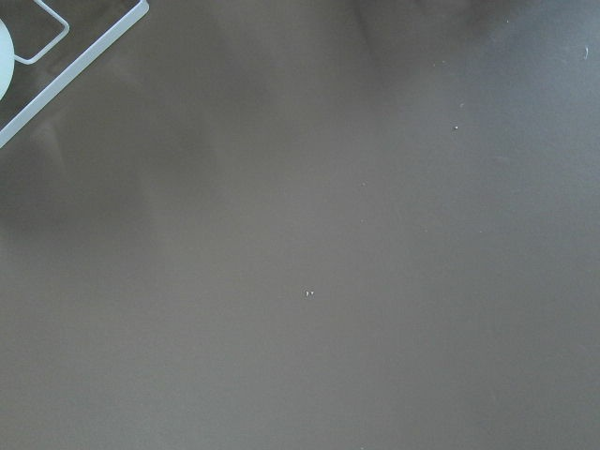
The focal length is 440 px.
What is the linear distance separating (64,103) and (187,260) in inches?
6.19

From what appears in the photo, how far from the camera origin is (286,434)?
0.348m

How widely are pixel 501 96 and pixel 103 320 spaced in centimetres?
36.1

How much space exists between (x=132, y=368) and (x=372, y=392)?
192mm

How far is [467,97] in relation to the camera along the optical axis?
34.5 centimetres

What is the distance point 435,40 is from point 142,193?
0.854 ft

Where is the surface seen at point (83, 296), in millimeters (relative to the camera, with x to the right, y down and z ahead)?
(-171, 55, 345)

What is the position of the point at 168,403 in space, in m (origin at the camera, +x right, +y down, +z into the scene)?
(-0.105, 0.140, 0.347)

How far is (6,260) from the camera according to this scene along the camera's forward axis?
1.129 ft

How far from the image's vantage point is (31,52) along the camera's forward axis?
13.31 inches

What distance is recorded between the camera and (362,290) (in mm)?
346

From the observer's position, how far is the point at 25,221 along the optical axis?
344 mm

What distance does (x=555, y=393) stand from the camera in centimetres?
34.9

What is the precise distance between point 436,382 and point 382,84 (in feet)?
0.790

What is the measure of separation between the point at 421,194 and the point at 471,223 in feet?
0.150

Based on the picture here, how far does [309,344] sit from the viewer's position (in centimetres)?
34.7

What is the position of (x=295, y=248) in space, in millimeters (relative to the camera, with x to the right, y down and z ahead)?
(-4, 17, 346)

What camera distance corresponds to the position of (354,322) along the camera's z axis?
0.347m
